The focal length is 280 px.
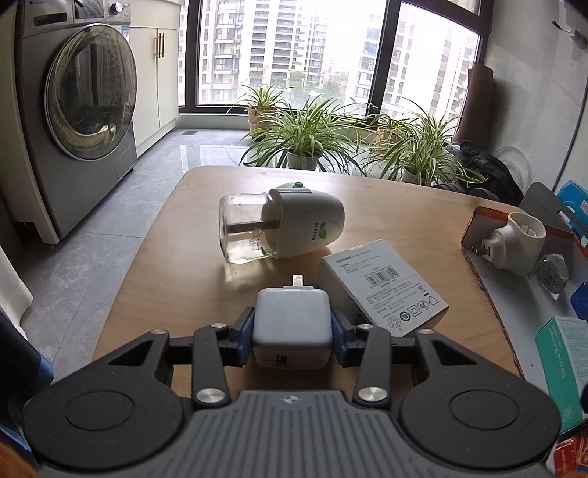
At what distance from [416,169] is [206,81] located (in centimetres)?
139.0

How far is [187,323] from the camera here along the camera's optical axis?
0.523 ft

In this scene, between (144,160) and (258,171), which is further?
(144,160)

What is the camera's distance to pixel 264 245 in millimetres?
195

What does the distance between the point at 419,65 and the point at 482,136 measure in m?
0.614

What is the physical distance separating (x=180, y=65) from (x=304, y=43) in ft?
2.602

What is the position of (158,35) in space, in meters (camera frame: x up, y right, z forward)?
(1.088, -0.676, 0.932)

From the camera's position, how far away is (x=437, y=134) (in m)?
1.353

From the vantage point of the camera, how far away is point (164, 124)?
1346 millimetres

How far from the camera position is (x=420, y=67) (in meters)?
1.351

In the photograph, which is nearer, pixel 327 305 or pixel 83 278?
pixel 327 305

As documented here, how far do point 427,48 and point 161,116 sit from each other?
1.712m

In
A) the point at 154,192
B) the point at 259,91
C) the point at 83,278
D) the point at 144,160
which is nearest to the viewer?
the point at 83,278

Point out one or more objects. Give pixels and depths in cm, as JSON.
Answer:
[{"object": "bench", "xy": [191, 235], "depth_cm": 22.2}, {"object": "white charger block", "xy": [293, 322], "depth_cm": 12.5}, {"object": "white mosquito-repellent plug-in", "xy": [307, 224], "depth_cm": 19.0}, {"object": "grey-white carton", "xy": [382, 287], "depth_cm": 16.5}]

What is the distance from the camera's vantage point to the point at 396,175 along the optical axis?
1056 mm

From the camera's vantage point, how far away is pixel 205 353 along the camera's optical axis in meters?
0.080

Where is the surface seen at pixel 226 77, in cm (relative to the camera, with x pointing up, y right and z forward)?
(110.8, -42.5, 145.3)

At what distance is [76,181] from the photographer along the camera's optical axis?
67.3 cm
